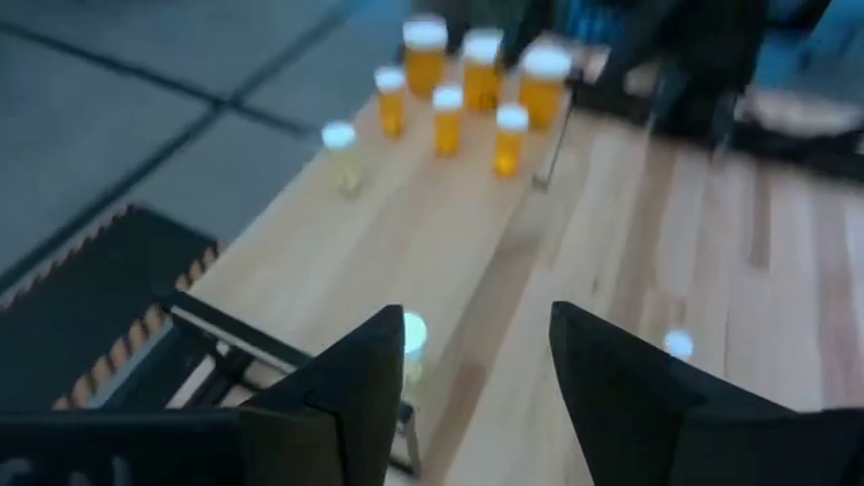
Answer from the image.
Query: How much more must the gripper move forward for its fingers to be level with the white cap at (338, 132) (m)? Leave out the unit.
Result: 0.263
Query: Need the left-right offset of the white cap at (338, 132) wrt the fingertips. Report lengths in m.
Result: 0.090 left
